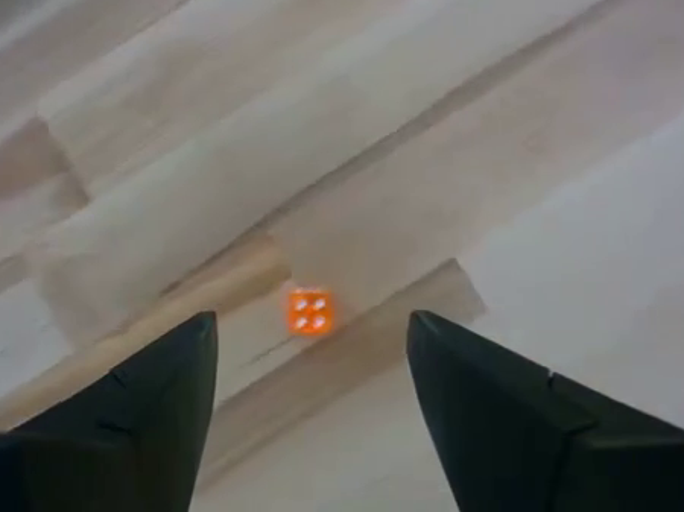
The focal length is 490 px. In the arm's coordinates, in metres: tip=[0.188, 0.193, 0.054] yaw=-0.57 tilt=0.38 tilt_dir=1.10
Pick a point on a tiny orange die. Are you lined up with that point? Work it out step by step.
Tiny orange die: pixel (310, 313)
Going straight down, the gripper lands at: (309, 304)
Gap right in the picture ~ 0.001 m
Gap up in the picture ~ -0.003 m
Picture right, in the arm's axes = (cos(yaw), sin(yaw)) = (cos(-0.57), sin(-0.57)) = (0.842, -0.540)
Picture up, in the arm's axes = (-sin(yaw), cos(yaw)) = (0.540, 0.842)
Move = gap right * picture right + gap up * picture up = 0.001 * (0.842, -0.540) + (-0.003) * (0.540, 0.842) = (-0.001, -0.003) m
New position = tip + move = (0.188, 0.193) + (-0.001, -0.003) = (0.187, 0.190) m
Length of the move = sqrt((-0.001)**2 + (-0.003)**2) = 0.003 m
Lined up (within 0.02 m)? 0.003 < 0.02, so yes
